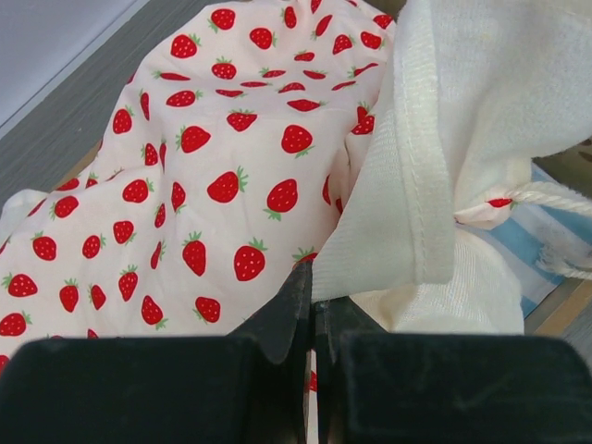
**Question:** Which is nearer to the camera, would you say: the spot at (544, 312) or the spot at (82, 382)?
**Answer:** Weighing the spot at (544, 312) against the spot at (82, 382) for camera distance, the nearer is the spot at (82, 382).

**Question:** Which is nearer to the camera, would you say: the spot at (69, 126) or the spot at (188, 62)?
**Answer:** Weighing the spot at (69, 126) against the spot at (188, 62) for camera distance, the nearer is the spot at (188, 62).

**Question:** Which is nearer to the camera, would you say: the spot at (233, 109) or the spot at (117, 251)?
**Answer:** Weighing the spot at (233, 109) against the spot at (117, 251) for camera distance, the nearer is the spot at (233, 109).

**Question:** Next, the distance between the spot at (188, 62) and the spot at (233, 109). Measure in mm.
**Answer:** Between the spot at (188, 62) and the spot at (233, 109), the distance is 73 mm.

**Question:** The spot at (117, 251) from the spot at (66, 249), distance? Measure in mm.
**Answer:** The distance from the spot at (117, 251) to the spot at (66, 249) is 44 mm.

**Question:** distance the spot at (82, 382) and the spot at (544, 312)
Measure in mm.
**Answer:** The distance from the spot at (82, 382) to the spot at (544, 312) is 305 mm.

